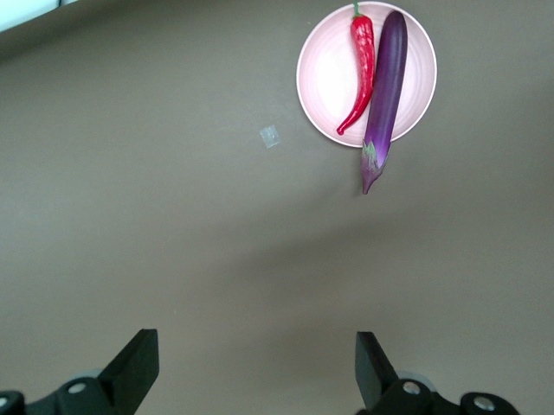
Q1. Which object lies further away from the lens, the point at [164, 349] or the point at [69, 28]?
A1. the point at [164, 349]

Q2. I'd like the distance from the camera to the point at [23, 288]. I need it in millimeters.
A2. ~604 millimetres

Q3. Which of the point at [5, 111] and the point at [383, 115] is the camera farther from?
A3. the point at [5, 111]

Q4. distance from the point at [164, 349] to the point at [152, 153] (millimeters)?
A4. ~352 millimetres

